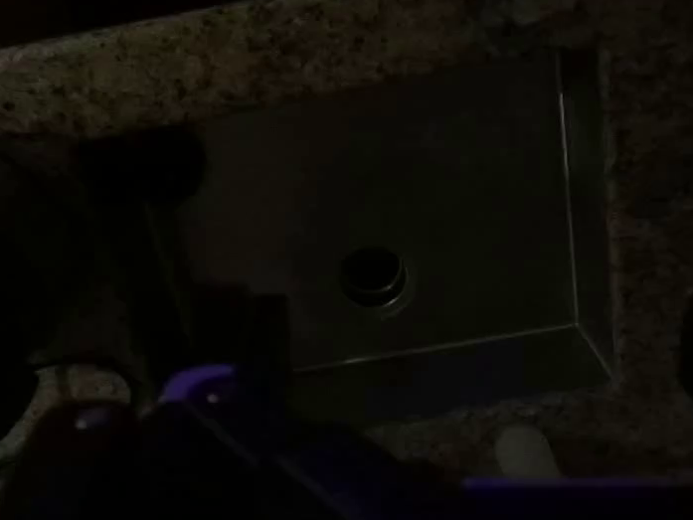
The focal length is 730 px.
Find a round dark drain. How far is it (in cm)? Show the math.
Pixel: (373, 269)
Opposite edges: (340, 277), (406, 277)
Span in the image = 406 - 340 = 66 px
True span ≈ 8.6 cm
Depth = focal length * true span / span in the image = 730 * 8.6 / 66 = 95.1 cm
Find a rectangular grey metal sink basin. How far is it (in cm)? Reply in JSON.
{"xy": [395, 205], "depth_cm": 89.6}
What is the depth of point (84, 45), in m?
0.672
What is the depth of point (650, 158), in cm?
72.1
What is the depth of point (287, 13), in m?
0.660
